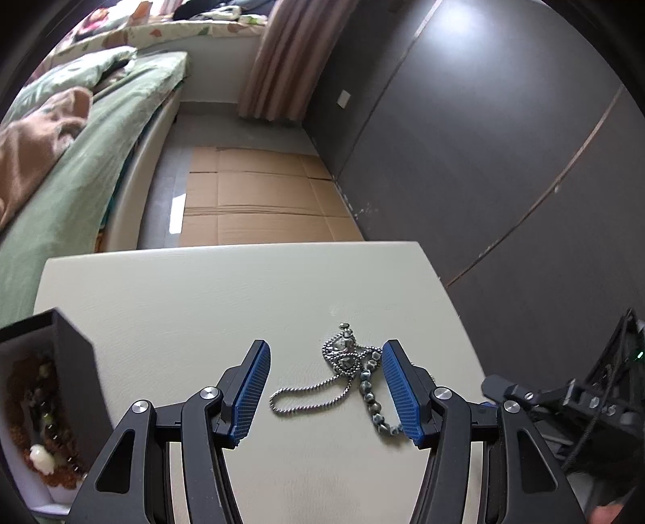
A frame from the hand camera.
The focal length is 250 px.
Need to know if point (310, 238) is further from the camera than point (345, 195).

Nope.

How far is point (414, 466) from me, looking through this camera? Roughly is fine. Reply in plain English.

Seen from the camera, point (414, 466) lies at a depth of 157 mm.

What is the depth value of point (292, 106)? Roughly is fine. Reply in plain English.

The distance between the lens and point (292, 106) is 1255 mm.

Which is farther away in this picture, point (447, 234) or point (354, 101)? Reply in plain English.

Depth comparison of point (447, 234) and point (354, 101): the farther is point (354, 101).

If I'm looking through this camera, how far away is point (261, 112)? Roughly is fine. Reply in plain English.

From the viewpoint of this photo, point (261, 112) is 1206 mm away.

